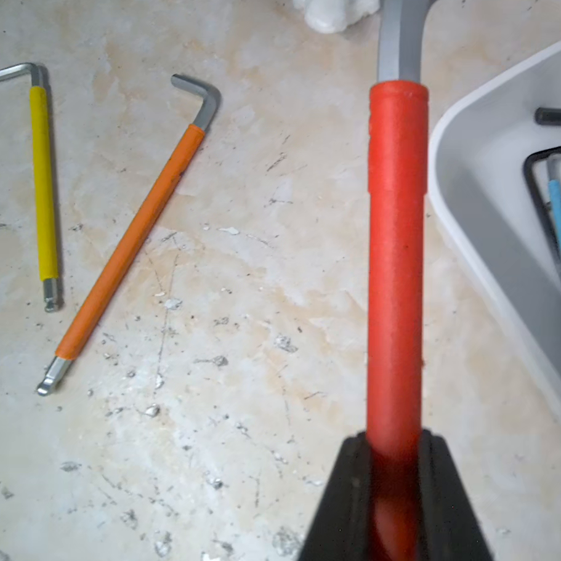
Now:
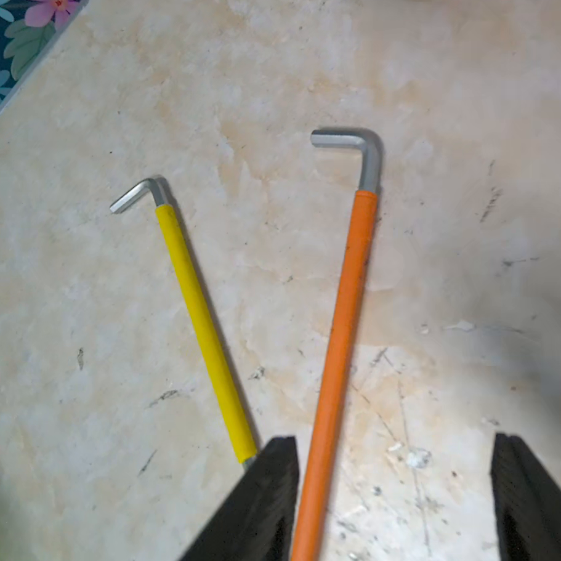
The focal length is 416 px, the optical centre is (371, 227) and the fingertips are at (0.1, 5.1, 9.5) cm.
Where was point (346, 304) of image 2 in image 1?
[155, 197]
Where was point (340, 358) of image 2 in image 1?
[139, 230]
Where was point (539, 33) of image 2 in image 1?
[346, 67]
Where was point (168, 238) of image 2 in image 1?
[34, 114]
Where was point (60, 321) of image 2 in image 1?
out of view
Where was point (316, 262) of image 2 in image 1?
[146, 164]
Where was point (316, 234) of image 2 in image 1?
[154, 145]
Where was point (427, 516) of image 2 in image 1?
[165, 339]
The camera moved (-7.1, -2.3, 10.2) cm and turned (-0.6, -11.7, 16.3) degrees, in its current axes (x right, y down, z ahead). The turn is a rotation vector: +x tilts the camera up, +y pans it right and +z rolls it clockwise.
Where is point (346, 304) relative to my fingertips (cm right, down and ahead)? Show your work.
Match in image 1: (155, 197)
Lens distortion: small
Without the rotation = (155, 197) rotated by (0.6, 11.7, -16.3) degrees = (252, 241)
Parallax in x = 252 − 346 = -94 px
Pixels from centre = 252 − 371 = -119 px
Depth = (focal length × move right − pixels from centre × move ahead) / parallax = (416 × (-7.1) − (-119) × 10.2) / (-94) = (-2953.6 − (-1213.8)) / (-94) = -1739.8 / (-94) = 18.5 cm
Right of the camera ≈ -1.1 cm
Down from the camera ≈ 3.2 cm
From the fingertips = (right, down, depth) − fingertips = (-1.1, 3.2, 18.5) − (0.1, 5.1, 9.5) = (-1.2, -1.9, 9.0) cm
Is that point where the fingertips would close? no
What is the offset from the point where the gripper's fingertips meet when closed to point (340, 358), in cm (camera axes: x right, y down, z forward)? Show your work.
Match in image 1: (139, 230)
Lens distortion: small
Without the rotation = (139, 230) rotated by (0.6, 11.7, -16.3) degrees = (248, 274)
Parallax in x = 248 − 340 = -92 px
Pixels from centre = 248 − 371 = -123 px
Depth = (focal length × move right − pixels from centre × move ahead) / parallax = (416 × (-7.1) − (-123) × 10.2) / (-92) = (-2953.6 − (-1254.6)) / (-92) = -1699 / (-92) = 18.5 cm
Right of the camera ≈ -1.4 cm
Down from the camera ≈ 5.5 cm
From the fingertips = (right, down, depth) − fingertips = (-1.4, 5.5, 18.5) − (0.1, 5.1, 9.5) = (-1.5, 0.4, 9.0) cm
Is that point where the fingertips would close? no
